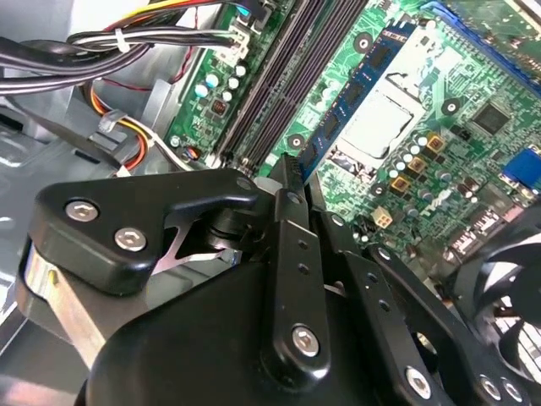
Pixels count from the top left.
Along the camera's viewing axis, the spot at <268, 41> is 19.7 centimeters out.
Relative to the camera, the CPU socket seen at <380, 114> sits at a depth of 21.9 centimeters.
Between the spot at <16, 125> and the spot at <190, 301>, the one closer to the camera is the spot at <190, 301>.
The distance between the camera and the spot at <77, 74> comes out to 15.5 centimeters.
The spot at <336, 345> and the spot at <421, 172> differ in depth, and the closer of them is the spot at <336, 345>.
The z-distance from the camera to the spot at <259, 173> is 24.7 centimeters.
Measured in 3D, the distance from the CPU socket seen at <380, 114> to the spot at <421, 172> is 6.0 centimeters.
